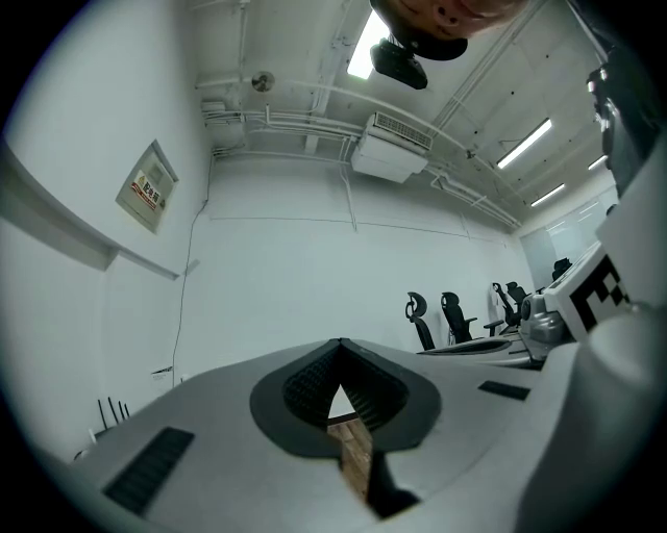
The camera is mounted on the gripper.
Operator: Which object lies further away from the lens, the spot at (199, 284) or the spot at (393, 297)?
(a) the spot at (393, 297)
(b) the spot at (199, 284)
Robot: a
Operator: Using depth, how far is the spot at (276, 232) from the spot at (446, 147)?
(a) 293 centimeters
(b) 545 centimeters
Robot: a
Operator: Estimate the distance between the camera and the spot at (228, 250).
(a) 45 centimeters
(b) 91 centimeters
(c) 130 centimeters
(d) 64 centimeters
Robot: c
